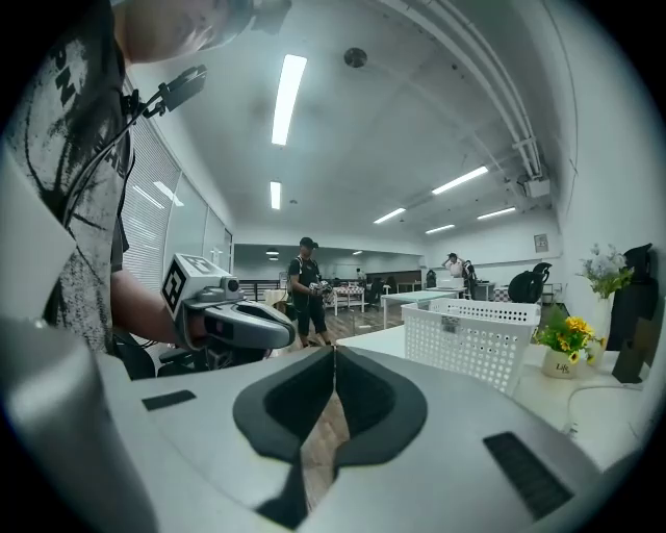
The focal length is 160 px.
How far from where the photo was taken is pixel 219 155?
2.50 m

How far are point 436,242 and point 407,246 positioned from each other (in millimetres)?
1245

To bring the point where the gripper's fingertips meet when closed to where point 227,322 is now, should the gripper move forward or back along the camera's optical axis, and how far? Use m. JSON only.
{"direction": "forward", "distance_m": 0.032}

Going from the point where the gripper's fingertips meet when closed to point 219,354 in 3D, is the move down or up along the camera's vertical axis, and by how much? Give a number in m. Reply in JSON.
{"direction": "down", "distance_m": 0.055}

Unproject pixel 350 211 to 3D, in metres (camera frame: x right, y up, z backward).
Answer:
(0.564, 2.120, -5.706)

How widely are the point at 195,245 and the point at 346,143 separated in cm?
328.6

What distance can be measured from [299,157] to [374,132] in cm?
165.8

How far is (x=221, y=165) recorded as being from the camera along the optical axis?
2.80 metres

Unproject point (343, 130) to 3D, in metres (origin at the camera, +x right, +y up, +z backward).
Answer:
(0.160, 2.513, -2.333)

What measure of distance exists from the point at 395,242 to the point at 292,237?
4121 mm

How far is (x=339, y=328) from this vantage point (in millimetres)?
3236

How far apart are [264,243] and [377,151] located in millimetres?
4026

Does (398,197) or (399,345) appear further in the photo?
(398,197)

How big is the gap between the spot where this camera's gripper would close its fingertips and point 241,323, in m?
0.09

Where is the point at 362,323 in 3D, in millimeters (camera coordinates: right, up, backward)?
(653, -1309, -3595)

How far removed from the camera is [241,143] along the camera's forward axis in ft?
7.64

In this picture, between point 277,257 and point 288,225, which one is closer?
point 288,225

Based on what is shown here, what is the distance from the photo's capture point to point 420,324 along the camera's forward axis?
382mm

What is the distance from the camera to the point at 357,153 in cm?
294.0

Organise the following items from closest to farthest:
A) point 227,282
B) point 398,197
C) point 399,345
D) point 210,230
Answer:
point 227,282 < point 399,345 < point 210,230 < point 398,197

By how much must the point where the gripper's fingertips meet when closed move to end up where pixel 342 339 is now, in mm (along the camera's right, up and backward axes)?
(46, -314, -657)

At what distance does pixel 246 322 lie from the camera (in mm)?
142

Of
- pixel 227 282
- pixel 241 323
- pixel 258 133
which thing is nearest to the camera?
pixel 241 323

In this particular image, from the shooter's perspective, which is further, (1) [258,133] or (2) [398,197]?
(2) [398,197]

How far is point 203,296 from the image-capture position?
0.15 meters

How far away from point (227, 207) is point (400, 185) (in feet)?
15.83

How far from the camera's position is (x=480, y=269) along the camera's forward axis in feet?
15.50
